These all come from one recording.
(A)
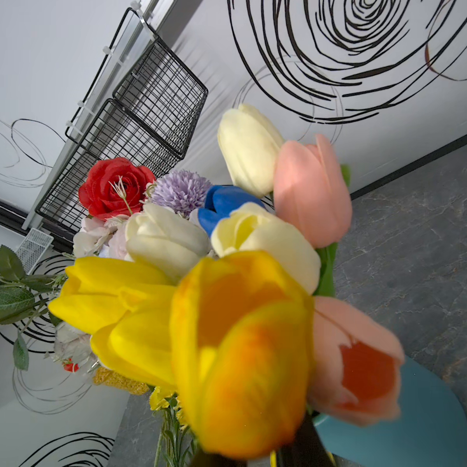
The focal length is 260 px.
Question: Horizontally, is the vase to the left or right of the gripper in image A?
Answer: right

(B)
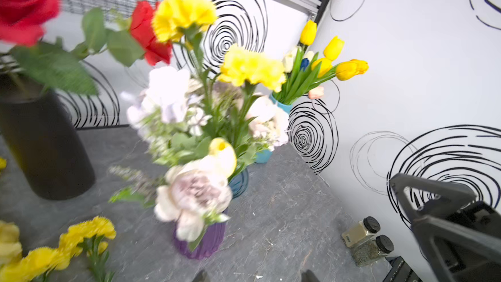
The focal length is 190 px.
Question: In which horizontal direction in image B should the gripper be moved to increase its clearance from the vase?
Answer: right

